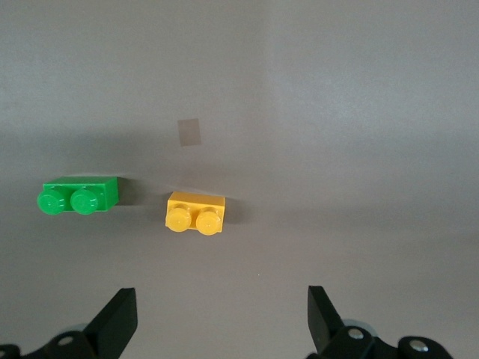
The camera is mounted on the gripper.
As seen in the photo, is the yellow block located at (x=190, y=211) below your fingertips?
No.
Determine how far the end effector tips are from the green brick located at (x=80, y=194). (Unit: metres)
0.197 metres.
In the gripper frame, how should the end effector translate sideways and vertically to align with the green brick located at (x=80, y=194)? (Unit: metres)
Left by 0.149 metres, then up by 0.040 metres.
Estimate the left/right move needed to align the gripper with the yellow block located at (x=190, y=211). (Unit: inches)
Left by 1.8 inches.
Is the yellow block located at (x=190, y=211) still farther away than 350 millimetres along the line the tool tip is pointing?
No.
